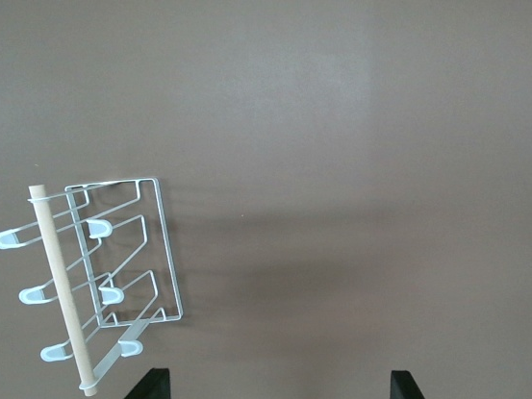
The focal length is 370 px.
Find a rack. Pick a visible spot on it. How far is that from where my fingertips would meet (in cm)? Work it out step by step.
Where the fingertips would meet: pixel (282, 375), depth ≈ 16.4 cm
Rack: pixel (145, 295), depth ≈ 59.7 cm
Forward = object depth − fingertip depth = 59.7 − 16.4 = 43.3 cm
Right of the fingertips ≈ -24.7 cm
Down from the fingertips ≈ 3.5 cm
Total distance = √(forward² + right² + down²) = √(43.3² + (-24.7)² + 3.5²) = 50.0 cm
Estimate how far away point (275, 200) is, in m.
0.57
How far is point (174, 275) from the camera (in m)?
0.59
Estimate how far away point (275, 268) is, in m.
0.59
